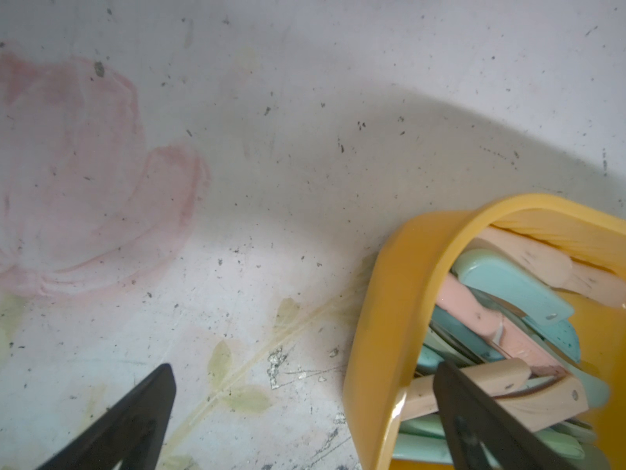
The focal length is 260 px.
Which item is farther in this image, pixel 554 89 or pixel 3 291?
pixel 554 89

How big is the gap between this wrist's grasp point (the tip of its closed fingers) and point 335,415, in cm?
9.6

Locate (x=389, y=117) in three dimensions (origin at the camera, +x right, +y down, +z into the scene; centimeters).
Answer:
(4.5, -6.5, 15.5)

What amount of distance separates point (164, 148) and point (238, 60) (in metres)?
0.056

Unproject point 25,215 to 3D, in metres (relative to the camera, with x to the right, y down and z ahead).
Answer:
(-0.134, -0.009, 0.119)

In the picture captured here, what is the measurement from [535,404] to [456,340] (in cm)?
5.9

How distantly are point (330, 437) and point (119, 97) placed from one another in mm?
216

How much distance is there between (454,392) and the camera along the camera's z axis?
0.281ft

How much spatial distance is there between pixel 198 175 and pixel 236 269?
0.051 m

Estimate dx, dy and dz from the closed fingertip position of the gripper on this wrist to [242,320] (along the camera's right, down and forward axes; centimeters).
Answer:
(-3.8, -0.4, 5.3)

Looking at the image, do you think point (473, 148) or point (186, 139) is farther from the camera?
point (473, 148)

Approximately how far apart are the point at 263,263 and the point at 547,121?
0.688 feet

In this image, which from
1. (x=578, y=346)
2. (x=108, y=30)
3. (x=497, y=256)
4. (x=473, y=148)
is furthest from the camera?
(x=578, y=346)

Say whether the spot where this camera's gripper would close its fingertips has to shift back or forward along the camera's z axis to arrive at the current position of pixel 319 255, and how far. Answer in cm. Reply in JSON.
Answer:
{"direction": "forward", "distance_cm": 5.9}

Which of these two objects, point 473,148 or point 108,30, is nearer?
point 108,30

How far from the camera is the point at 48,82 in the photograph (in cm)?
11.5

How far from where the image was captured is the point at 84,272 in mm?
128

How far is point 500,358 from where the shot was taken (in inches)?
6.67

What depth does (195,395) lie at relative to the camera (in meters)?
0.148

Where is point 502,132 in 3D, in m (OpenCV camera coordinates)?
(0.124, -0.063, 0.174)

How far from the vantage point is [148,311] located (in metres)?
0.137

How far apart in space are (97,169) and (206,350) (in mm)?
103

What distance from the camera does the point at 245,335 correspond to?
0.151 meters

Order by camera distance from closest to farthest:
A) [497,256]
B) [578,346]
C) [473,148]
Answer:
[497,256]
[473,148]
[578,346]

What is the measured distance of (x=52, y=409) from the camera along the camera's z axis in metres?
0.132

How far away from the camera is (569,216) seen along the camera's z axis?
109mm

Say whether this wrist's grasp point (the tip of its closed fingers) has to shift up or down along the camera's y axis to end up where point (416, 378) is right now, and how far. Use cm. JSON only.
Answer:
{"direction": "down", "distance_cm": 2.6}
